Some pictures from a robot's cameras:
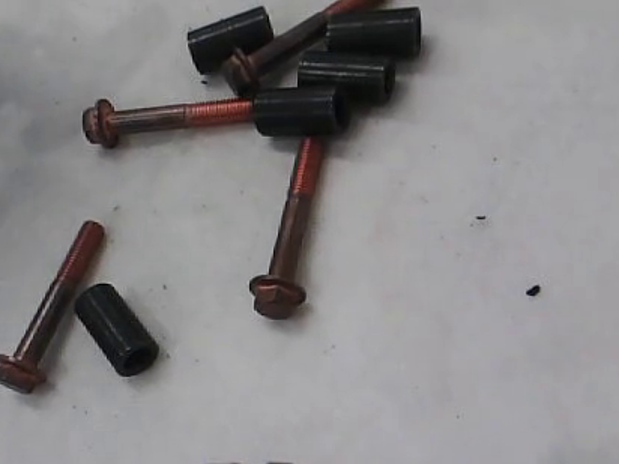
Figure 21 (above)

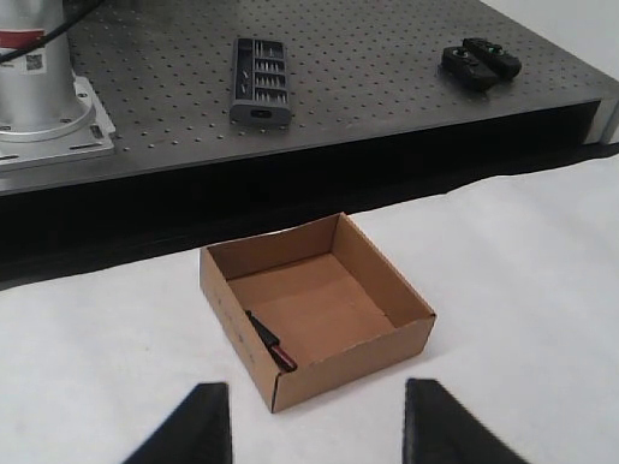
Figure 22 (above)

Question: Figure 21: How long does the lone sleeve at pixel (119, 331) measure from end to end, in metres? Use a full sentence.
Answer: At its longest, the lone sleeve at pixel (119, 331) measures roughly 0.037 m.

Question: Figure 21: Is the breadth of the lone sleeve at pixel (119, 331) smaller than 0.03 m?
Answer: Yes

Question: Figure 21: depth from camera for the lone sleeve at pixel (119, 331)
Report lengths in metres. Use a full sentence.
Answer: Along the camera's viewing axis, the lone sleeve at pixel (119, 331) is 0.261 m out.

